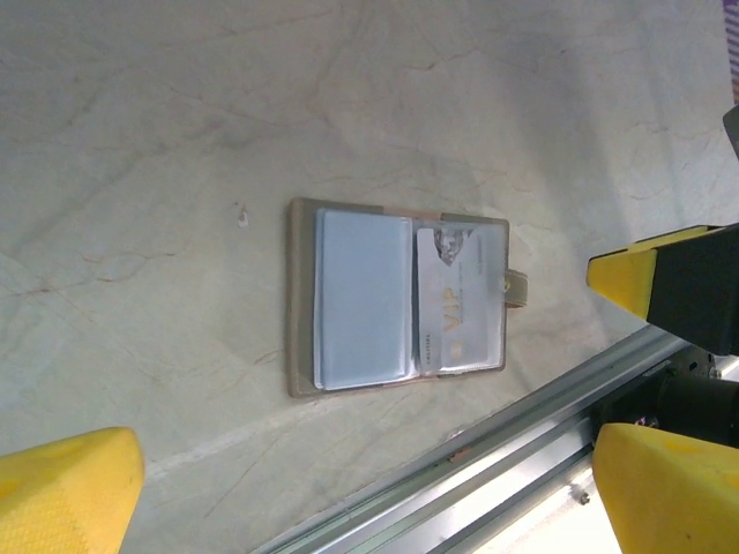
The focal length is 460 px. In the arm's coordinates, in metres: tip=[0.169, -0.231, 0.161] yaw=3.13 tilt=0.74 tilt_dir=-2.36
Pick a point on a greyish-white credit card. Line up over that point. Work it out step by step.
Greyish-white credit card: at (460, 254)
Going straight down, the gripper lands at: (199, 367)
Gap right in the image ≈ 0.152 m
Gap up in the image ≈ 0.059 m
Image right, in the arm's axes = (cos(yaw), sin(yaw)) = (cos(3.13), sin(3.13)) = (-1.000, 0.012)
Image up, in the arm's axes = (-sin(yaw), cos(yaw)) = (-0.012, -1.000)
Move = gap right × image right + gap up × image up = 0.152 × (-1.000, 0.012) + 0.059 × (-0.012, -1.000) = (-0.153, -0.057) m
Goal = tip + move = (0.169, -0.231) + (-0.153, -0.057) = (0.016, -0.288) m
Length of the move = √((-0.153)² + (-0.057)²) = 0.163 m
Lined up before moving (within 0.02 m)? 0.163 ≥ 0.02, so no
